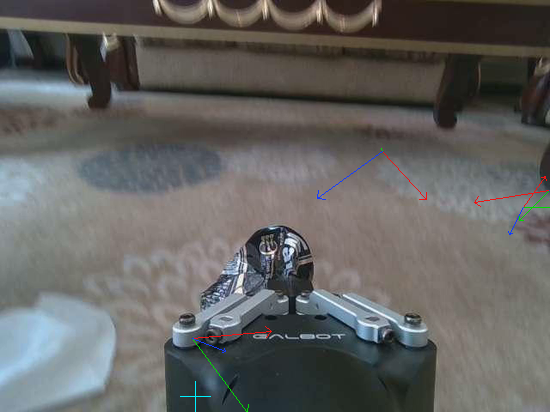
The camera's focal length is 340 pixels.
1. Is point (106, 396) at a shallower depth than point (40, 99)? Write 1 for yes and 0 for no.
1
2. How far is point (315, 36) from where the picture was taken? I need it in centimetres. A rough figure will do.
~69 cm
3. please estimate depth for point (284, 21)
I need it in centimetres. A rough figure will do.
~67 cm
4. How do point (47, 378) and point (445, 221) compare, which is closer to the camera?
point (47, 378)
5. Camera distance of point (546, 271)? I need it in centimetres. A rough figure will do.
~53 cm
